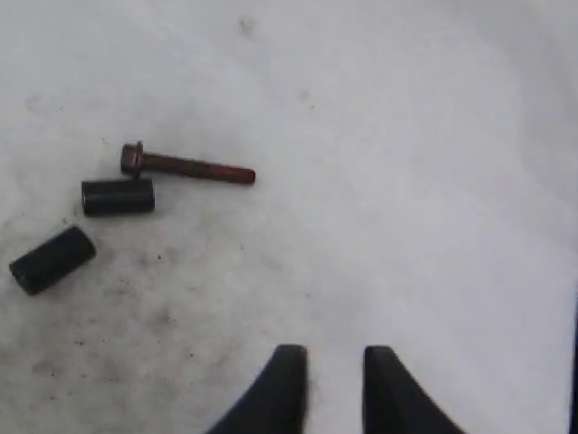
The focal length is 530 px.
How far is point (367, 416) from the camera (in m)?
0.109
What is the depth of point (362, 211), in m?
0.330
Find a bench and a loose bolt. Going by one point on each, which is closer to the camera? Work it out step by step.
Bench: pixel (408, 129), depth ≈ 37.3 cm
Loose bolt: pixel (187, 168), depth ≈ 29.0 cm
Comparison: 29.0 < 37.3
Closer: loose bolt
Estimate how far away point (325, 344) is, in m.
0.285
